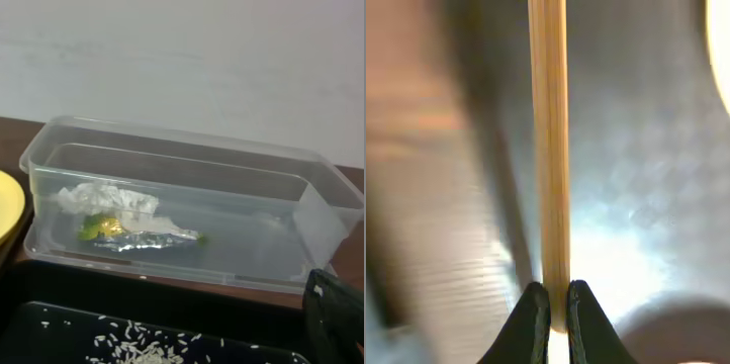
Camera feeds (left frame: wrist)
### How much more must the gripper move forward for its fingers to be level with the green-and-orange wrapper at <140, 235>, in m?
~0.206 metres.

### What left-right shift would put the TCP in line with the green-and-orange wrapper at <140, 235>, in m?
0.003 metres right.

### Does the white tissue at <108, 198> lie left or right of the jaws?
Left.

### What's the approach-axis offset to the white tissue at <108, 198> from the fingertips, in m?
~0.198 metres.

